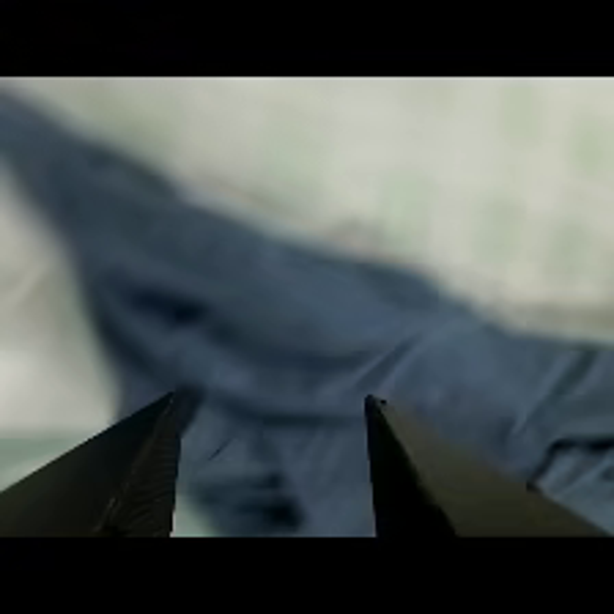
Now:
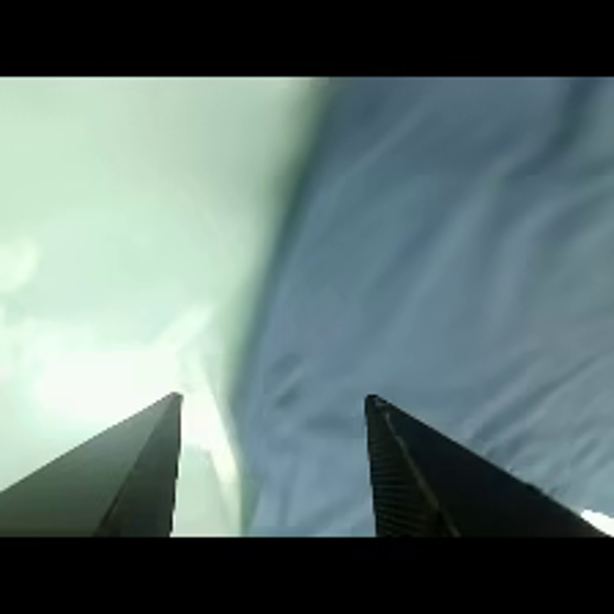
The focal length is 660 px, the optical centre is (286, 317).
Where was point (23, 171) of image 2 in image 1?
out of view
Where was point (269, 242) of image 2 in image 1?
out of view
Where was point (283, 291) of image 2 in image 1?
out of view
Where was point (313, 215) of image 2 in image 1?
out of view
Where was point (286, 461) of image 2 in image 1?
out of view
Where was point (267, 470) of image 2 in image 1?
out of view
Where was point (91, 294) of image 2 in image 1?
out of view
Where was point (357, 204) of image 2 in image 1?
out of view
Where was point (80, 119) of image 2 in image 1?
out of view
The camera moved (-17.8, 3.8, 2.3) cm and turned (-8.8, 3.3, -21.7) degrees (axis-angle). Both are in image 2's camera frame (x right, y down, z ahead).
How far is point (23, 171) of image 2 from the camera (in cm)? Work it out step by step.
In image 1: out of view, so can't triangulate
Depth ≈ 17.7 cm
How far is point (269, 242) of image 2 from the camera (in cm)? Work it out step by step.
In image 1: out of view, so can't triangulate
Depth ≈ 23.2 cm
